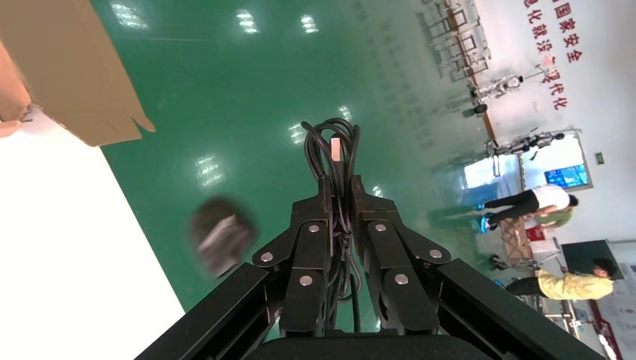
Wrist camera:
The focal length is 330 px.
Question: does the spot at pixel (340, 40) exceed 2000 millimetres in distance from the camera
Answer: No

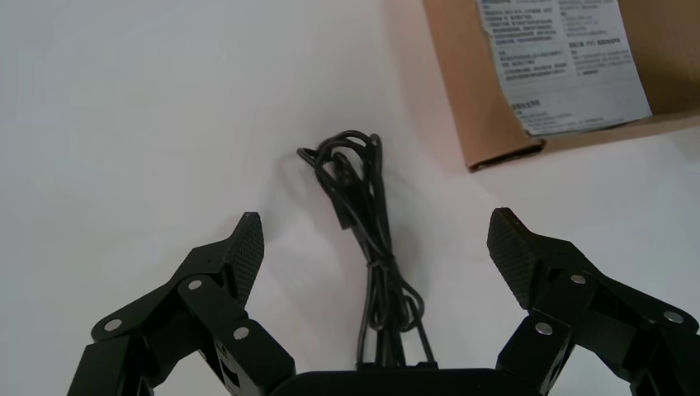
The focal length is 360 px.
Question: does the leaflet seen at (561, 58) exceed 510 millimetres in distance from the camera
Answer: No

